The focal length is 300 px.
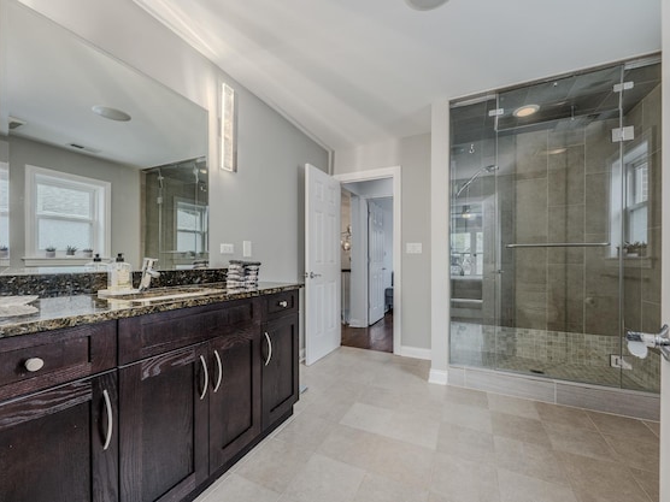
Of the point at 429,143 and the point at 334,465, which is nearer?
the point at 334,465

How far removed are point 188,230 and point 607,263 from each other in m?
3.50

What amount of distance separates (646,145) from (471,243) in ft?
4.89

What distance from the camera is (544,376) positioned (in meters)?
2.29

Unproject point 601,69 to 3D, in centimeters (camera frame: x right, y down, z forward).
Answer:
(197, -134, 215)

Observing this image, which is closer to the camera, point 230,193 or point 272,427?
point 272,427

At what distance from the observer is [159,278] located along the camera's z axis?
1830 millimetres

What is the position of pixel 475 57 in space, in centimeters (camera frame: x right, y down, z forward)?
(97, -134, 204)

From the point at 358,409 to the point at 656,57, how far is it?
320cm

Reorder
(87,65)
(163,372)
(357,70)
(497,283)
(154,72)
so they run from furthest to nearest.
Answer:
(497,283) > (357,70) > (154,72) > (87,65) > (163,372)

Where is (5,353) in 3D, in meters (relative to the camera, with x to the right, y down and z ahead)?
(-0.91, 0.28, 0.86)

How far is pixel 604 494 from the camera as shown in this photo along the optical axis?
137 centimetres

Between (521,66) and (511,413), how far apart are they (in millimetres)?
2479

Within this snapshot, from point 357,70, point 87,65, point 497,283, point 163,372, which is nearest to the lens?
point 163,372

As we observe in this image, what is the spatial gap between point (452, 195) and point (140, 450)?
105 inches

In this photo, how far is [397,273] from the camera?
132 inches

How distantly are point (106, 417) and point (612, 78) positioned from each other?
3.65 meters

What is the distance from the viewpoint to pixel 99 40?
1.58m

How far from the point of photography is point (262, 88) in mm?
2506

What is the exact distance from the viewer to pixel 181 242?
1984 millimetres

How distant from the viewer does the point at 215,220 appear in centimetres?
223

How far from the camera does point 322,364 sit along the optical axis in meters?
3.02

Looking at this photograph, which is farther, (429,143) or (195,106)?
(429,143)
